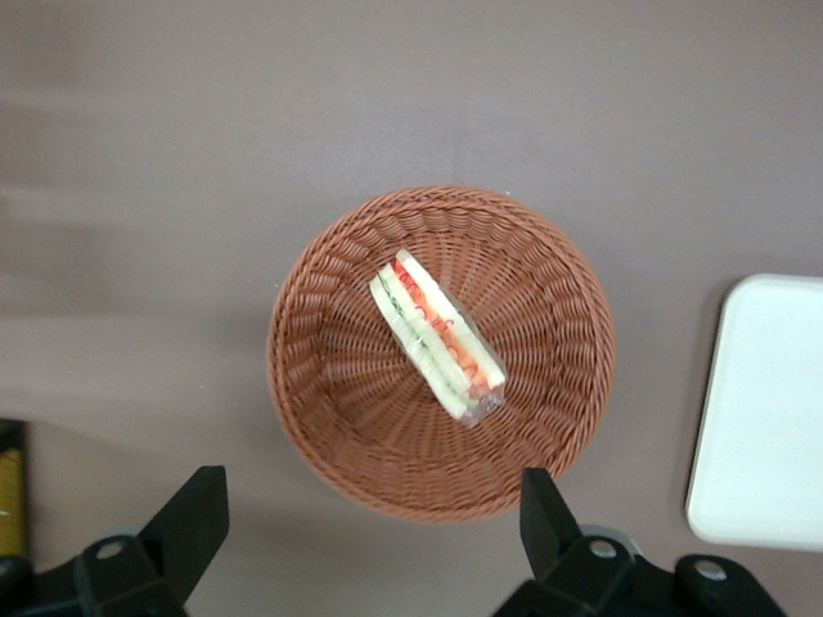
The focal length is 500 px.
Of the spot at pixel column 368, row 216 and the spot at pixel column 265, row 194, the spot at pixel column 368, row 216 is higher.
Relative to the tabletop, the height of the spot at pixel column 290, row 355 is 46 mm.
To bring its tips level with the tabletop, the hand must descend 311 mm.
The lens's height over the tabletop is 464 mm.
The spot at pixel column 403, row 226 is 29 mm above the tabletop.
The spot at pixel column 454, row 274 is 18 mm above the tabletop.
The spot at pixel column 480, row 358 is 117 mm above the tabletop.
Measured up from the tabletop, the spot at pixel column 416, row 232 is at 17 mm.
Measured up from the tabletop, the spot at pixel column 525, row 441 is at 24 mm.
